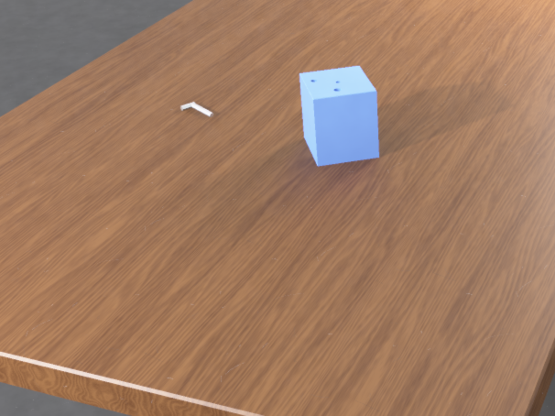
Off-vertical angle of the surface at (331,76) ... 90 deg
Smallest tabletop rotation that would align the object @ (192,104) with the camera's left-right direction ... 55 deg
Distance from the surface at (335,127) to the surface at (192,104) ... 0.225 m
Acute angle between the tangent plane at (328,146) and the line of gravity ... 0 deg
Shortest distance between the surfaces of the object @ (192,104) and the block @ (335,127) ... 0.119 m
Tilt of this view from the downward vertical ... 62 deg
